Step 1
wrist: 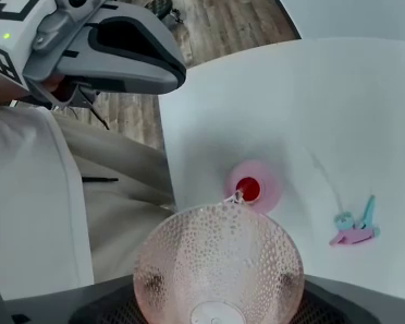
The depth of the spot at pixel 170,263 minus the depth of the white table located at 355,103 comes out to -15.9 centimeters.
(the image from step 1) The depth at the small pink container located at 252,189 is 13.0 centimeters.
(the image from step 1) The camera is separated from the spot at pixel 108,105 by 161.2 centimeters.
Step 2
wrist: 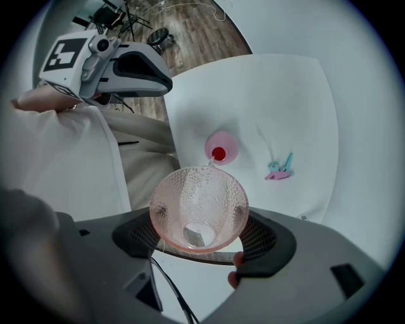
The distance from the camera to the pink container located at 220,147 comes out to 13.4 centimeters.
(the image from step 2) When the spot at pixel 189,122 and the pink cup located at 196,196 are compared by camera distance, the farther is the spot at pixel 189,122.
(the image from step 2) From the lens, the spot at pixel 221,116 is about 25.8 centimeters away.
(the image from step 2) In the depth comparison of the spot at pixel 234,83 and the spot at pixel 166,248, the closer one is the spot at pixel 234,83.
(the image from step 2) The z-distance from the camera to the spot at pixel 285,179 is 24.4 centimeters.
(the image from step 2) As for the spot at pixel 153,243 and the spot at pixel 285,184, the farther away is the spot at pixel 285,184.
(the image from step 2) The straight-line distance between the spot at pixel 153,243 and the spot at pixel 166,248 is 173.8 centimeters.
